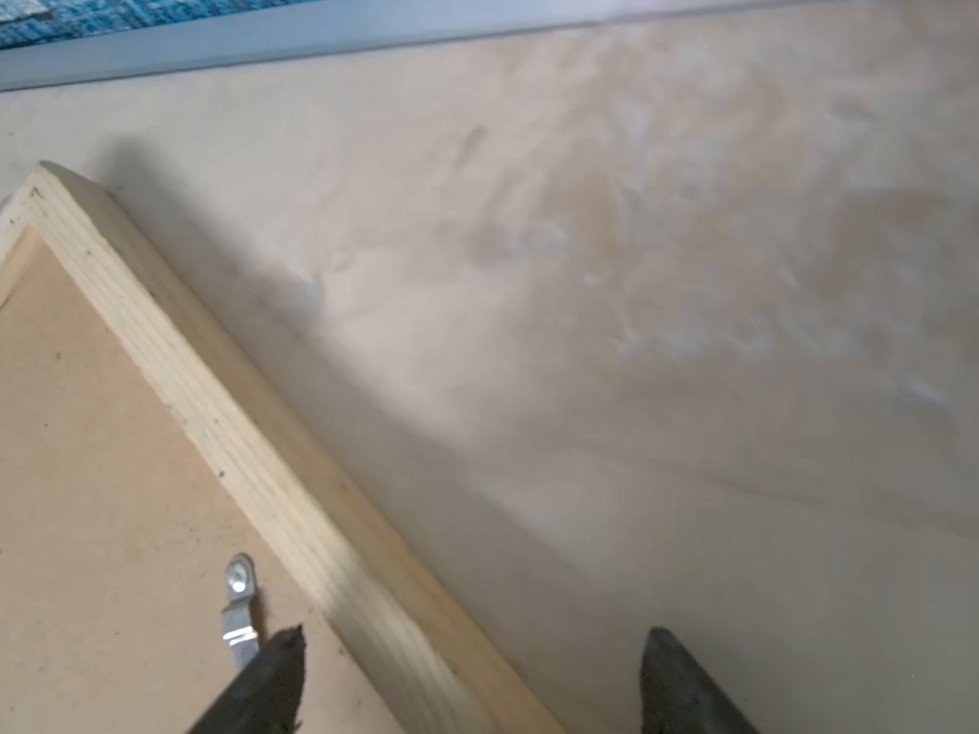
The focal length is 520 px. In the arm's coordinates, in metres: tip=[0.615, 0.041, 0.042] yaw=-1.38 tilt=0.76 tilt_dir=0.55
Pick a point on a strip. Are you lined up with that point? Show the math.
Strip: at (234, 410)
Where the gripper would land if it went straight down: (475, 660)
Gap right in the picture: about -0.056 m
Gap up in the picture: about 0.047 m
Picture right, in the arm's axes = (cos(yaw), sin(yaw)) = (cos(-1.38), sin(-1.38)) = (0.190, -0.982)
Picture up, in the arm's axes = (-sin(yaw), cos(yaw)) = (0.982, 0.190)
Move = gap right * picture right + gap up * picture up = -0.056 * (0.190, -0.982) + 0.047 * (0.982, 0.190) = (0.036, 0.064) m
Goal = tip + move = (0.615, 0.041) + (0.036, 0.064) = (0.651, 0.105) m
Distance to move = sqrt(0.036^2 + 0.064^2) = 0.073 m
Lined up (within 0.02 m)? 0.073 >= 0.02, so no
